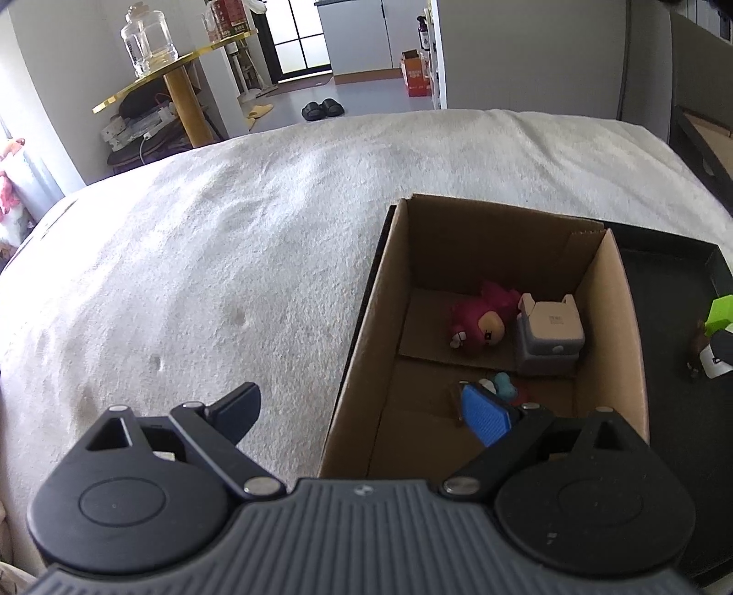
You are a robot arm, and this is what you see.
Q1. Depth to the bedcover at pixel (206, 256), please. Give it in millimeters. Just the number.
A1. 401

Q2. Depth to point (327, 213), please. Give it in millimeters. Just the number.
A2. 421

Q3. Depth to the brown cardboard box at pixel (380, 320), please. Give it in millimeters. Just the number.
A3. 191

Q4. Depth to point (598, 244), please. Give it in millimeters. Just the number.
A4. 198

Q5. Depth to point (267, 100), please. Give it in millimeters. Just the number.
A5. 2449

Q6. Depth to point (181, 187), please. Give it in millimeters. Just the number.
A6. 586

